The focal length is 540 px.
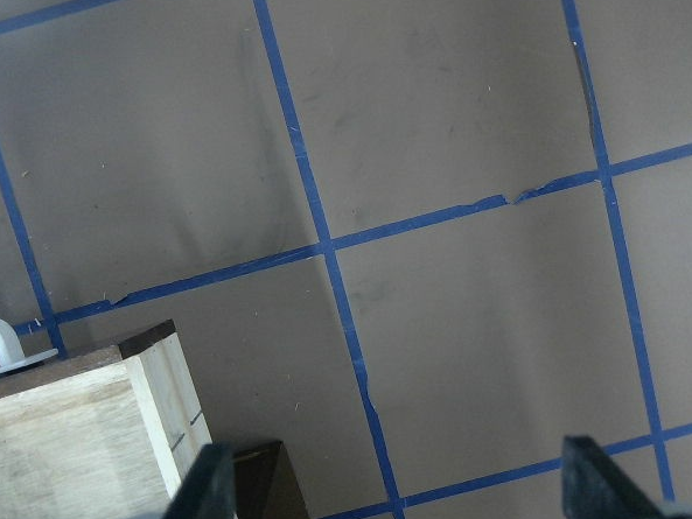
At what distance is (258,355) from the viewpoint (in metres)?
0.467

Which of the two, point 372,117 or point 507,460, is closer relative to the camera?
point 372,117

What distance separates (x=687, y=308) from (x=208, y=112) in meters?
0.436

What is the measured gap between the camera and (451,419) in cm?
47.4

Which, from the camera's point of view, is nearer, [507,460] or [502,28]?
[502,28]

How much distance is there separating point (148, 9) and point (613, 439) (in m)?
0.532

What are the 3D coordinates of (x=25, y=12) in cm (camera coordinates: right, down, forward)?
(-25.5, -19.6, 42.9)

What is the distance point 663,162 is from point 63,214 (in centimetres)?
49.9

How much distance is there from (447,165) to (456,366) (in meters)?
0.173

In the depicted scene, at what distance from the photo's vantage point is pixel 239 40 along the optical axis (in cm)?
43.2

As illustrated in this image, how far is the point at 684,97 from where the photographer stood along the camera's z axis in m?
0.436

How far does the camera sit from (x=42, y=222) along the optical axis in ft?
1.482

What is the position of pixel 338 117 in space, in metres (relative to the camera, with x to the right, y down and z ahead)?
(-0.006, -0.116, 0.440)

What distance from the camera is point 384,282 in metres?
0.458

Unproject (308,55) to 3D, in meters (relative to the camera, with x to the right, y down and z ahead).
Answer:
(-0.030, -0.164, 0.433)

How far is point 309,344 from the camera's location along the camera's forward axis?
465 millimetres

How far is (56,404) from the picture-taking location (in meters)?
0.346

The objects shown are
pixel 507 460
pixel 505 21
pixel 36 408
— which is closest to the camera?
pixel 36 408

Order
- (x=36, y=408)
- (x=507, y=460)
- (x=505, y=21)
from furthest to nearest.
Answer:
(x=507, y=460)
(x=505, y=21)
(x=36, y=408)

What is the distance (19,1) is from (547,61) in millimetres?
424

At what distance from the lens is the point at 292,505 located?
44.0 centimetres

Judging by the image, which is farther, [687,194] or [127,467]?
[687,194]

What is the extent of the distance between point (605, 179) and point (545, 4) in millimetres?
149
